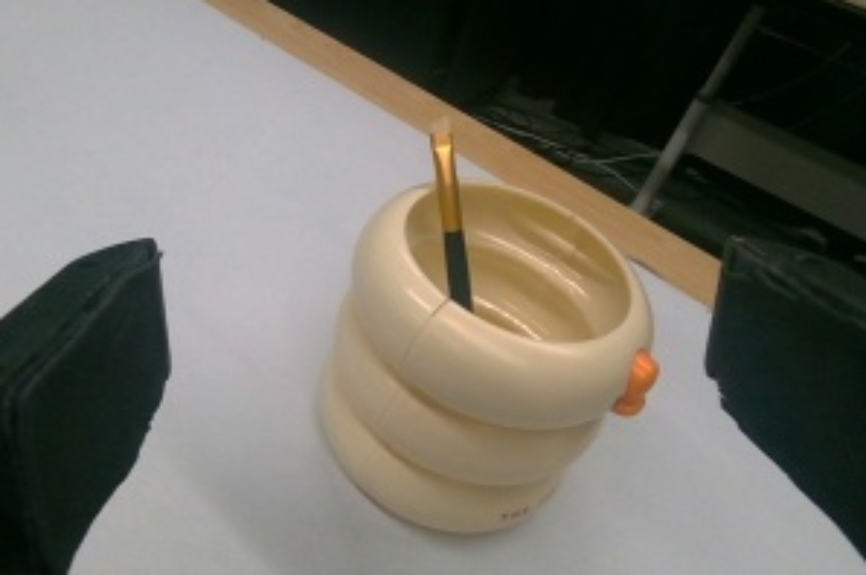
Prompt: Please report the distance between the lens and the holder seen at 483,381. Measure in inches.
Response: About 7.1 inches

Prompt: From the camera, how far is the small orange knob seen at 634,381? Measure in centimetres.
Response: About 19.0 centimetres

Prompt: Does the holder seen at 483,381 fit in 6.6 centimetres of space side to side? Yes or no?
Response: No

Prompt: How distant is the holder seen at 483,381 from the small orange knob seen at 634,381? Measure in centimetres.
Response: About 4.8 centimetres

